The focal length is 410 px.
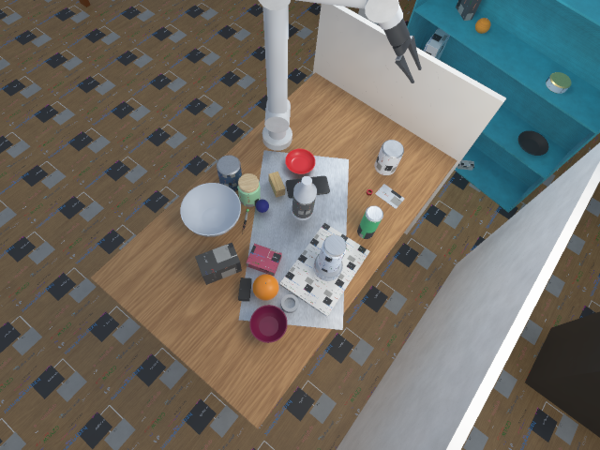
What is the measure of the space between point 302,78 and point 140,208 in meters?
1.205

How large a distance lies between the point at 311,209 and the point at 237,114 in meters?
1.217

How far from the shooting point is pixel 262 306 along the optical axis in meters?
1.133

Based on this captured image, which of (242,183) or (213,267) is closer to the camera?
(213,267)

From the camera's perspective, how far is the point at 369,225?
1196 millimetres

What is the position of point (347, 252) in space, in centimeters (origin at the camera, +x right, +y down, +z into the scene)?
(14.6, 8.5, 124.9)

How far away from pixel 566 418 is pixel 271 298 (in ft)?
4.697

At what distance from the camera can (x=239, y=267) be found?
118.2 centimetres

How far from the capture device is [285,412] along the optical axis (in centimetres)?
162.4

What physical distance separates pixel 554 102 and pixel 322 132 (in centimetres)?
92.6

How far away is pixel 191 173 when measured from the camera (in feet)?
6.814

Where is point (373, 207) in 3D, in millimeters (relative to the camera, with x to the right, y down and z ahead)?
(215, -51, 1186)

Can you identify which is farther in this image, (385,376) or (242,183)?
(385,376)

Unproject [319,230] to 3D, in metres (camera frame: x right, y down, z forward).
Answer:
(0.061, 0.016, 1.277)

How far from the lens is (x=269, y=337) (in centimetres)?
112.6

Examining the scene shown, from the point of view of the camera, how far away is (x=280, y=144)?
4.548 feet

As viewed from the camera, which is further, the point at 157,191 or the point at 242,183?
the point at 157,191

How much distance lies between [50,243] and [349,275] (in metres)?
1.452

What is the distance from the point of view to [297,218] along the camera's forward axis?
129.9cm

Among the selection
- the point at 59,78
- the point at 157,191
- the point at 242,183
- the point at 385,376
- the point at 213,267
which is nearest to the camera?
the point at 213,267

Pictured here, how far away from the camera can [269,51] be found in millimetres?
1064

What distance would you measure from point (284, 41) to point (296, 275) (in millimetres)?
642

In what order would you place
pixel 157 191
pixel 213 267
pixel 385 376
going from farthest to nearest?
pixel 157 191
pixel 385 376
pixel 213 267
